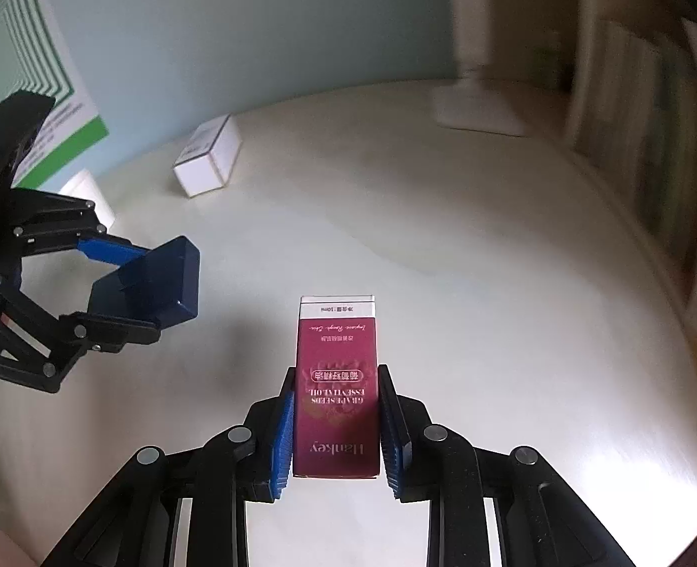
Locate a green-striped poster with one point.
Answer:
[6,54]

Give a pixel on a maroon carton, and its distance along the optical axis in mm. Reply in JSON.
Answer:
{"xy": [336, 375], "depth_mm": 97}

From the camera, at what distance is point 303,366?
0.099 meters

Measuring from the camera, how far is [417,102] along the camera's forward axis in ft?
1.213

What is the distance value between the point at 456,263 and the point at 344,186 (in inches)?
4.93

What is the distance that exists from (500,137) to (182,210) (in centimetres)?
36.6

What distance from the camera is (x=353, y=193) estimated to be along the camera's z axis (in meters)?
0.258

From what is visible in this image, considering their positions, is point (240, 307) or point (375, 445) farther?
point (240, 307)

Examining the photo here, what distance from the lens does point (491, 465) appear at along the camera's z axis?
65 mm

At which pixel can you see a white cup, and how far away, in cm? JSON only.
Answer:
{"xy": [85, 190], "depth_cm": 25.1}

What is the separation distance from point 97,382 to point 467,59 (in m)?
0.549

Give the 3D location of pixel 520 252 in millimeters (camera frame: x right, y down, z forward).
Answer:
(124, -24, 196)

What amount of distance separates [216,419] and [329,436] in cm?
10.7

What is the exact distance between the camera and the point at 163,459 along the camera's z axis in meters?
0.060

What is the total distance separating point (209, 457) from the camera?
6.2 cm

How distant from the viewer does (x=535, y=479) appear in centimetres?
5.3

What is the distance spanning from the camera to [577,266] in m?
0.181

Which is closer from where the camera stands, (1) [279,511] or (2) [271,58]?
(1) [279,511]

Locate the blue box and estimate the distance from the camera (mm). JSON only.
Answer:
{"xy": [158, 285], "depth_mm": 151}

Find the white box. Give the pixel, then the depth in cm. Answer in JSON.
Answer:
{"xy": [207, 160], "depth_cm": 27.8}

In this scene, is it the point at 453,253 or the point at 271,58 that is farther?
the point at 271,58

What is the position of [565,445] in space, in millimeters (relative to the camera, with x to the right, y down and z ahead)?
(120, 85, 118)
